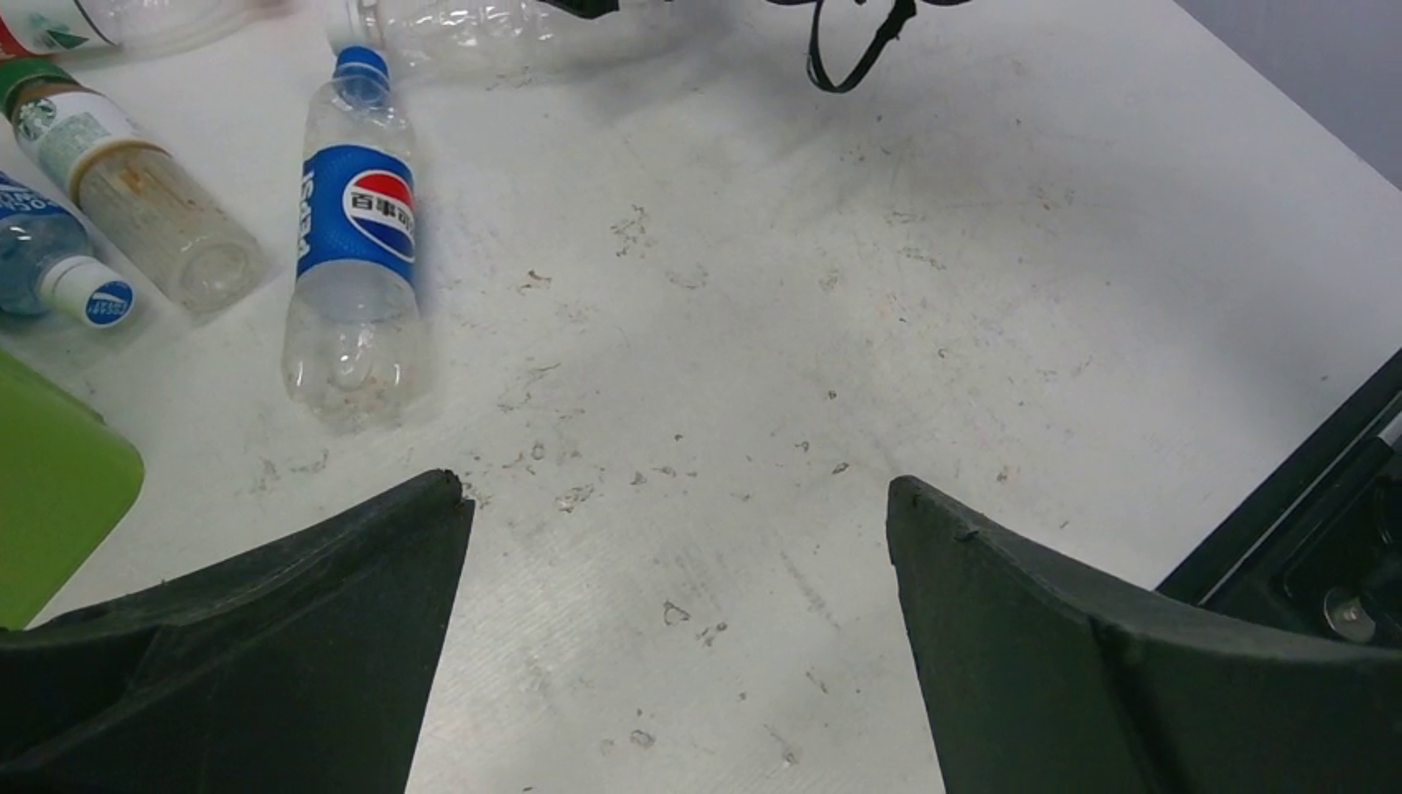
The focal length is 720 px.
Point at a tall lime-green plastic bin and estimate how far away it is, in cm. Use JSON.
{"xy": [70, 463], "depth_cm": 30.8}
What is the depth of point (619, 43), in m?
0.502
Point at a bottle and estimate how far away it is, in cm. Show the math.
Location: (129, 186)
Edge pixels: (87, 214), (156, 145)
Size in the image = sqrt((156 - 87)^2 + (214 - 145)^2) = 98 px
Actual size: about 4.9 cm
Depth = focal length * actual size / size in the image = 720 * 4.9 / 98 = 36.0 cm
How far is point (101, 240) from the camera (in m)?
0.392
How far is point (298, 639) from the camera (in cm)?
8.8
